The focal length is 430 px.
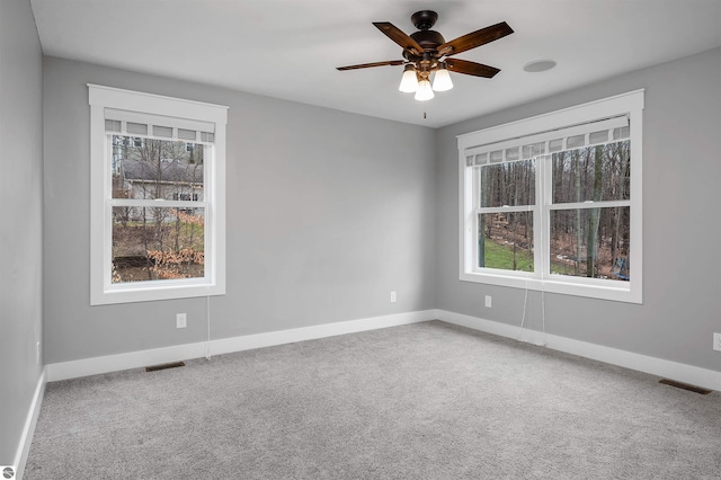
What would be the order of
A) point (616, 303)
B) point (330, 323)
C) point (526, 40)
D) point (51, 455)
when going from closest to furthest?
point (51, 455) → point (526, 40) → point (616, 303) → point (330, 323)

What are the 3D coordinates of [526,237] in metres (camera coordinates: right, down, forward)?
(1.78, -0.03, 4.62)

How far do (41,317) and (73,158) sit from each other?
1.24 metres

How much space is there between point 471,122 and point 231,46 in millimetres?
2951

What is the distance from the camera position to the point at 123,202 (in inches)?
145

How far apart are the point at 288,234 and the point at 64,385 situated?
2.22 meters

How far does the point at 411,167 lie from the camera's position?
534 cm

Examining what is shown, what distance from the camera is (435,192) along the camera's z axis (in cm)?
555

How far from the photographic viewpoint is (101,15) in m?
2.67

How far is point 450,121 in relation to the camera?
5160 mm

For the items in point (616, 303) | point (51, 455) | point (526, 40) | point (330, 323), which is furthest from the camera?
point (330, 323)

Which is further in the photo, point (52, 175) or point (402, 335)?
point (402, 335)

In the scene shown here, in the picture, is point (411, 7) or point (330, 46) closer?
point (411, 7)

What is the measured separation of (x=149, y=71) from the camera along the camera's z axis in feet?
11.9

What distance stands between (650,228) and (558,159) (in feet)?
3.76

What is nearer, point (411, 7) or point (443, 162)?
point (411, 7)

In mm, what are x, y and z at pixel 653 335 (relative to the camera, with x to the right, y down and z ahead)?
(2369, 769, 3479)

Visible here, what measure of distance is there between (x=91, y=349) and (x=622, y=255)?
14.9 ft

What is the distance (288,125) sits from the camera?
4.40m

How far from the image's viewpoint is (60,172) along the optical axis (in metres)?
3.34

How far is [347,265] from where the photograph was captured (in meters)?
4.83

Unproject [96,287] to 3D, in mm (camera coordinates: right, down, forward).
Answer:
(-2126, 385, 3467)

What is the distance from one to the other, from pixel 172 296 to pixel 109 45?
2031 mm
